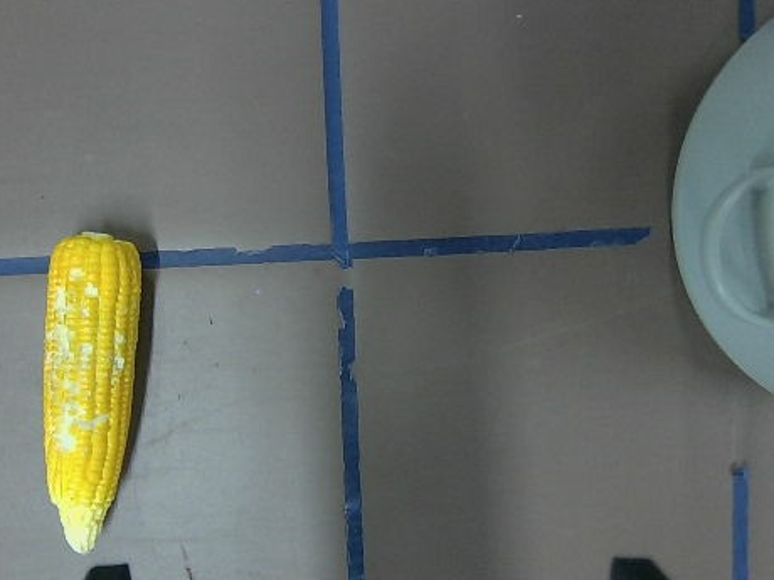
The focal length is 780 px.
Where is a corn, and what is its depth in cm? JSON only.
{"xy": [95, 273], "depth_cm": 41.4}
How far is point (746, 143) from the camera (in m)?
0.376
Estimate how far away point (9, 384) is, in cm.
46.6
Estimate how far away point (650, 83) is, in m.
0.455
